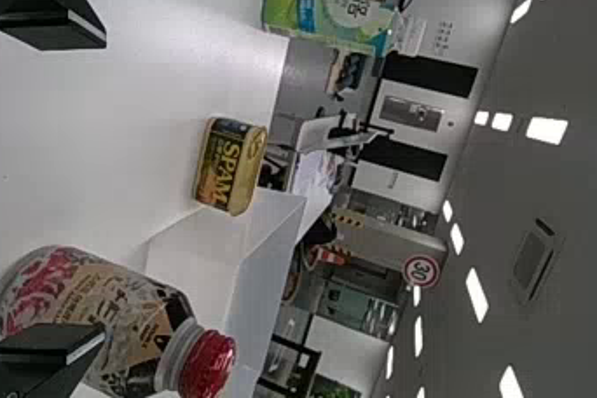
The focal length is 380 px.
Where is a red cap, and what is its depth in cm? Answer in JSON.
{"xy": [206, 369], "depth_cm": 20.1}
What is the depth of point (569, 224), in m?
3.603
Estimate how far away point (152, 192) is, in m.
0.334
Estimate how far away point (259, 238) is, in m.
0.395
